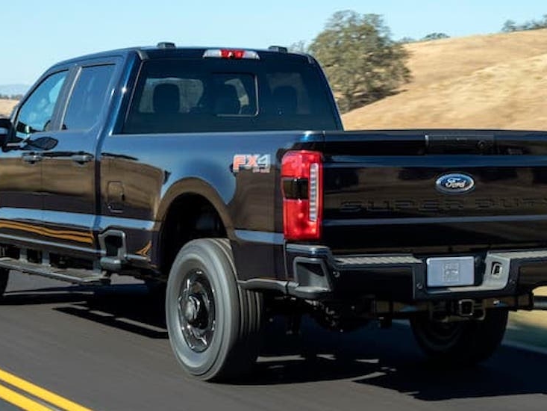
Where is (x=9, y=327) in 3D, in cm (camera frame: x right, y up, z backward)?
(-194, -90, -991)

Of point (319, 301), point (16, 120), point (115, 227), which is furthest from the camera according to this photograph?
point (16, 120)

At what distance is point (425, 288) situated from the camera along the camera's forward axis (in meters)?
7.05

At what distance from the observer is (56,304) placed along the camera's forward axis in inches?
448

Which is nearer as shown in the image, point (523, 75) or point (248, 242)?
point (248, 242)

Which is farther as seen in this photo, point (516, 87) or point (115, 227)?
point (516, 87)

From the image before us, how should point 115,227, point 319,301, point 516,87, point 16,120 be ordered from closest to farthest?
point 319,301 → point 115,227 → point 16,120 → point 516,87

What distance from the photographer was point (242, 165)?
733cm

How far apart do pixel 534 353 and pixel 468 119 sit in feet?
153

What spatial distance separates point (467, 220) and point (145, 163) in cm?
218

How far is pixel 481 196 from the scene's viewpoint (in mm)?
7365

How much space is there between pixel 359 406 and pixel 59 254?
3.46 m

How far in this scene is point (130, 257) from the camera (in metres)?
8.69

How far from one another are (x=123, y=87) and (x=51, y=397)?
2.71m

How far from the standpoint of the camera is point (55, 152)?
9720 mm

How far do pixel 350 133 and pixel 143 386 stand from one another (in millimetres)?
1897

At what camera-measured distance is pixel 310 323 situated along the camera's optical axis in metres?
10.5

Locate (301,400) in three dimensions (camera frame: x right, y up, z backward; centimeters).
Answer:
(15, -105, -728)

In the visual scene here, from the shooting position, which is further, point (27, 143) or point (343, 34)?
point (343, 34)

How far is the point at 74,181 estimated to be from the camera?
31.0 ft

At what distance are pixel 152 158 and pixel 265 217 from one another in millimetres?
1424

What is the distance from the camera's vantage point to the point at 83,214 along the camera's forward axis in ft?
30.5

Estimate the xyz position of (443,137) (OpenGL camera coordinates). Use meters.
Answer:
(0.90, 0.36, -7.21)
